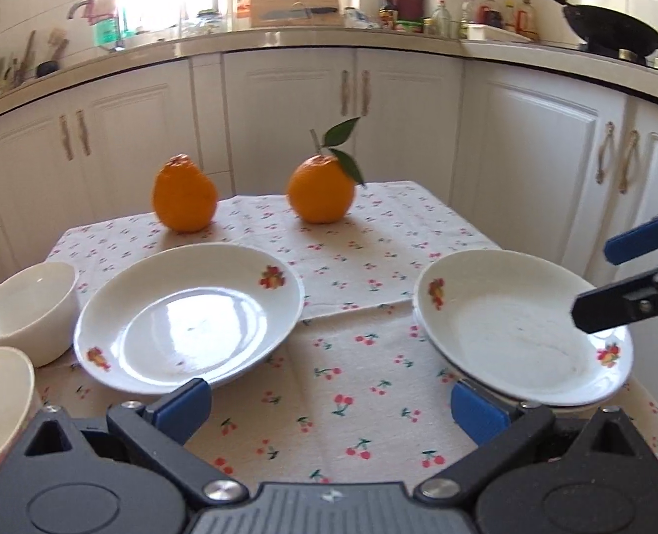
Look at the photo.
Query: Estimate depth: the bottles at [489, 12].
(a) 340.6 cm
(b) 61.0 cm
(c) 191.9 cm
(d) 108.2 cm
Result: d
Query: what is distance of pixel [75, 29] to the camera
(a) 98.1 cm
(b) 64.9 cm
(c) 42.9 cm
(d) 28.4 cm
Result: a
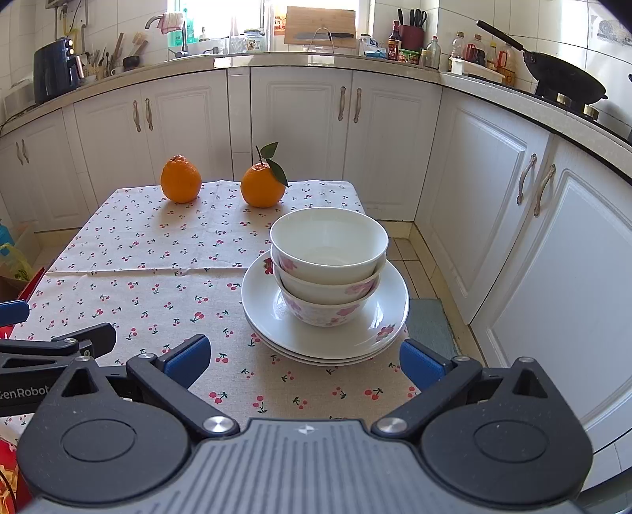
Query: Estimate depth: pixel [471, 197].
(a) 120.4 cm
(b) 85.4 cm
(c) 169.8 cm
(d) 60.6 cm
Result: b
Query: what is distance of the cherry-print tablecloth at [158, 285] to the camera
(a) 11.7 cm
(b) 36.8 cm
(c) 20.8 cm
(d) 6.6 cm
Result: b
